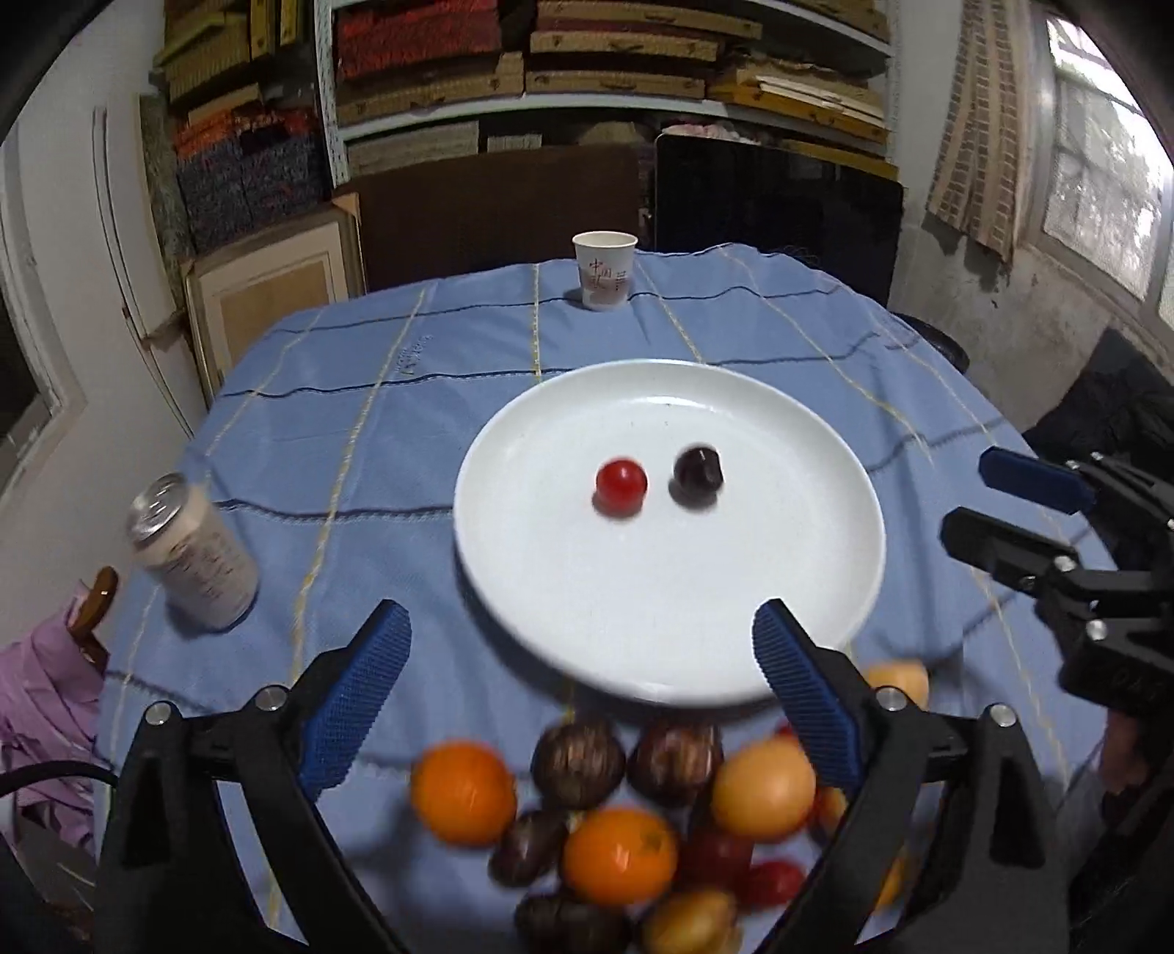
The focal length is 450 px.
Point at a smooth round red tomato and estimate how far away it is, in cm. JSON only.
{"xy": [621, 481], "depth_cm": 25.9}
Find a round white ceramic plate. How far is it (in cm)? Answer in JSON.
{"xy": [646, 604], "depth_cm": 23.1}
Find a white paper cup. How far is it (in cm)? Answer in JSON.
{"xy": [605, 256], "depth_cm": 44.4}
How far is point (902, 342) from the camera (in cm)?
44.5
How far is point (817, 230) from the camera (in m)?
1.177
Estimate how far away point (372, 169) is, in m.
0.980
